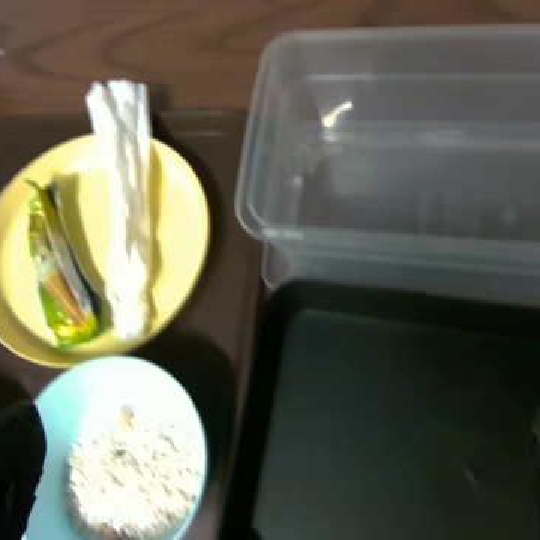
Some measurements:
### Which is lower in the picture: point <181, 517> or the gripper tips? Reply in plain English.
In the picture, point <181, 517> appears lower than the gripper tips.

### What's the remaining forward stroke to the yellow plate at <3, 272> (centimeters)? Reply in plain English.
The forward offset of the yellow plate at <3, 272> from the gripper's fingertips along the approach axis is 26.8 cm.

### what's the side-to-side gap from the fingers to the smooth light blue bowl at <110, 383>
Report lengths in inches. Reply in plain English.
Taken left-right from the claw, the smooth light blue bowl at <110, 383> is located 4.2 in left.

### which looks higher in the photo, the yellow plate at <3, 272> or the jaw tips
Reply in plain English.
In the photo, the yellow plate at <3, 272> appears higher than the jaw tips.

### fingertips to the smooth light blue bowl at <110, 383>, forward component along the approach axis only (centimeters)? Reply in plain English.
In the pointing direction, the distance still to close between the jaws and the smooth light blue bowl at <110, 383> is 17.8 cm.

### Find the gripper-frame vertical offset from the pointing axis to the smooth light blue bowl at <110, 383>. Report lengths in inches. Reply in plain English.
In the end effector's frame, the vertical correction needed to align with the smooth light blue bowl at <110, 383> is 4.9 in down.

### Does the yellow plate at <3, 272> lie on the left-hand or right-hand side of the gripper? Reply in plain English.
Measured against the claw, the yellow plate at <3, 272> lies left.

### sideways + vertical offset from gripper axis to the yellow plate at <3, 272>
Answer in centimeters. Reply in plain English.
In the gripper's own frame, pointing the fingers straight at the yellow plate at <3, 272> calls for a shift of 21.5 cm left and 8.8 cm down.

